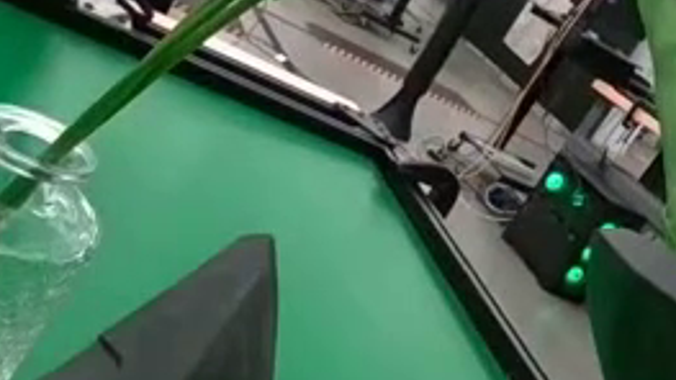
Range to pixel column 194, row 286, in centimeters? approx. 8.8 centimeters
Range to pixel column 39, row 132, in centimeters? approx. 29.0 centimeters
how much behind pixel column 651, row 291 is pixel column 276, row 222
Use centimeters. approx. 49.9 centimeters
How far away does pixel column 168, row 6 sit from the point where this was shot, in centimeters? approx. 77.7 centimeters
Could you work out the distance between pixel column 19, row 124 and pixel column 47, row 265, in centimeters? approx. 5.0 centimeters
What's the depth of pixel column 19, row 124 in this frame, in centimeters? approx. 28.8 centimeters
